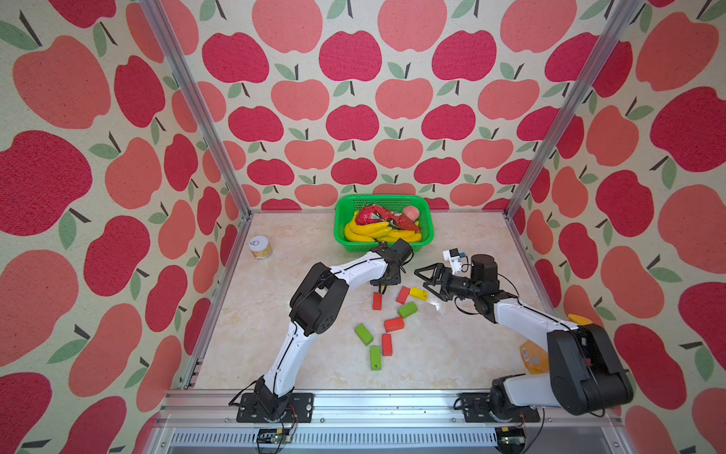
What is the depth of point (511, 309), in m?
0.605
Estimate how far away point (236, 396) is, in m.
0.719
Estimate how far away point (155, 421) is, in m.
0.749
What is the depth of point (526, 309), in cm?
58.8
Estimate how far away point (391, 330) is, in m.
0.895
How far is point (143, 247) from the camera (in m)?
0.686
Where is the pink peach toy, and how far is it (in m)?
(412, 212), 1.138 m
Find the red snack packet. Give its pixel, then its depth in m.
(368, 214), 1.104 m
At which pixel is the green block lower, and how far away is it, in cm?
(375, 358), 82.6 cm
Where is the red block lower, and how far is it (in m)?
(387, 339), 0.863 m
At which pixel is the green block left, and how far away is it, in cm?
(362, 331), 87.9 cm
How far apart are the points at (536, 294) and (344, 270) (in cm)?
75.5
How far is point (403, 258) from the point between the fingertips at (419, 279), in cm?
9.1
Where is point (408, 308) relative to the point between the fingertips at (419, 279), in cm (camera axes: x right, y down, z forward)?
-2.5, 10.8, 6.4
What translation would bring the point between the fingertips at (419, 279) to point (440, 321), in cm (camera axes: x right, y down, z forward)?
8.1, 14.9, 5.5
